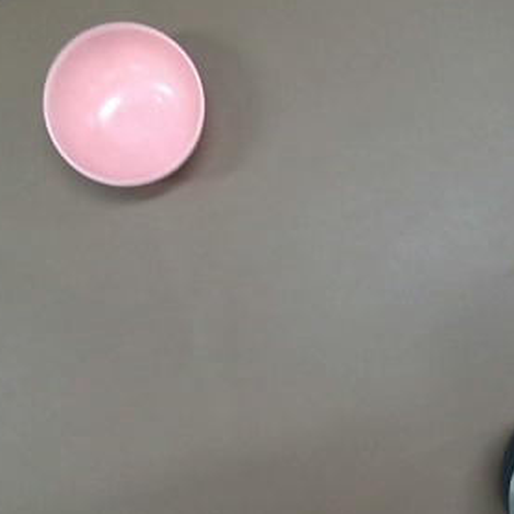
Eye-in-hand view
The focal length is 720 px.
depth from camera for the pink plate
I need it in centimetres.
Answer: 62.7 cm
will need to grip the pink plate, how wide is it
I need it in centimetres.
Answer: 13.5 cm
